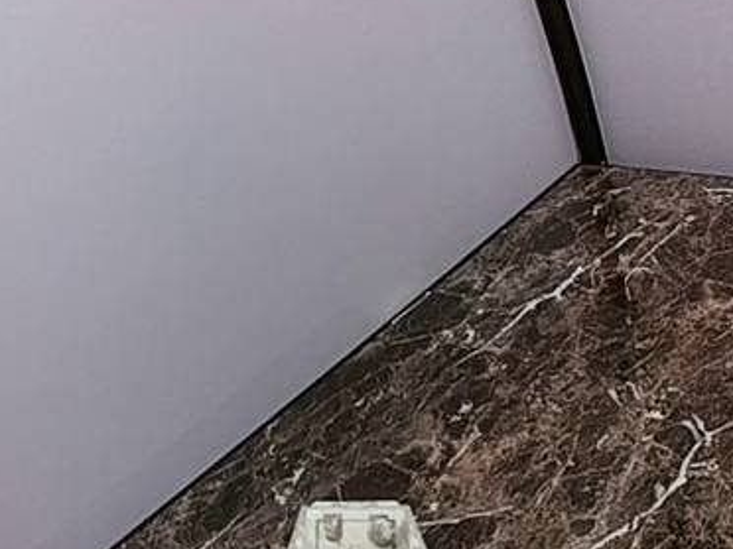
**Tell me the distance from the viewpoint to point column 255, row 130. Answer in cm. Digits only.**
64.5

**depth of point column 93, row 219
Answer in cm. Digits only.**
56.0

**Which object, point column 304, row 467 or point column 641, row 209, has more distance to the camera?**
point column 641, row 209

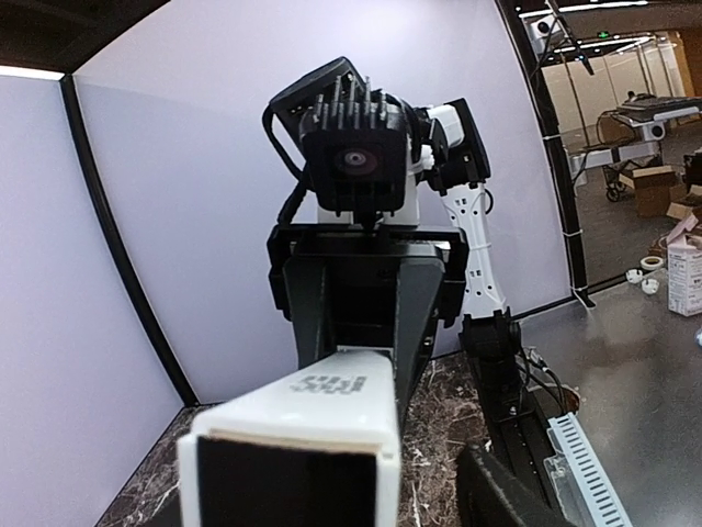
**Tell me the distance from the viewpoint to point column 516, row 164. Answer in cm. Digits only.**
67.7

**depth of point column 281, row 102
Answer in cm. Digits only.**
20.6

**Which object, point column 538, row 132 or point column 251, row 288, has more distance to the camera?**
point column 251, row 288

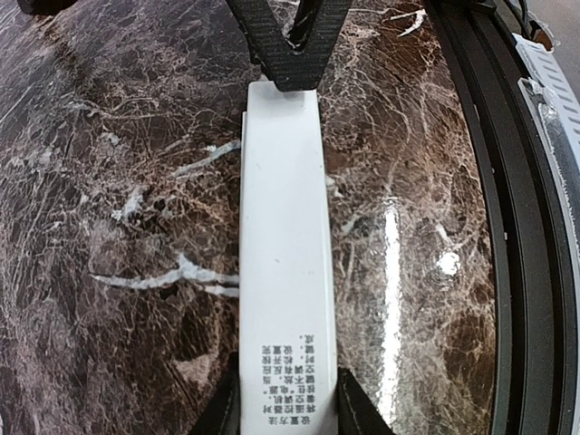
**Tell me the distance from the viewpoint to point column 188, row 166. Answer in cm. Digits only.**
14.1

**depth of point column 527, row 265
Answer in cm. Digits only.**
11.7

**Which object, point column 311, row 415 or point column 212, row 319, has more distance to the camera?**
point column 212, row 319

